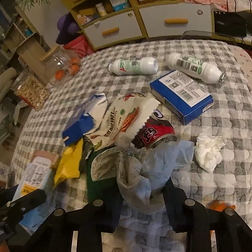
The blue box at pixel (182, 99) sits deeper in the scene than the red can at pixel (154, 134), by 0.03 metres.
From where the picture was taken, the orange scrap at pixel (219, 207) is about 0.09 metres away.
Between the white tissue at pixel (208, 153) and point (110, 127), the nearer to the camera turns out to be the white tissue at pixel (208, 153).
